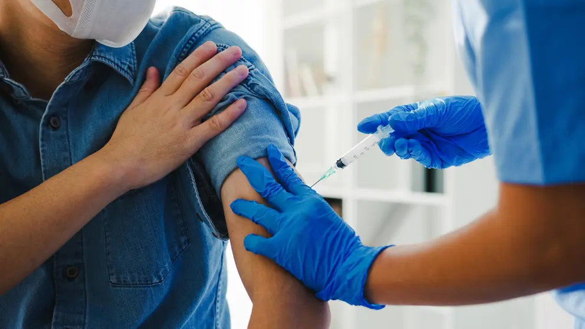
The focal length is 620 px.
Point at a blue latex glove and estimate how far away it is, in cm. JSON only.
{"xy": [305, 233], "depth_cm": 59.6}
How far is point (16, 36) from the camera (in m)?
0.71
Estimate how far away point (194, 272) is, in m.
0.71
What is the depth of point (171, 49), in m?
0.71
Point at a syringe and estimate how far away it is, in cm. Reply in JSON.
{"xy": [357, 151], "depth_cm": 75.8}
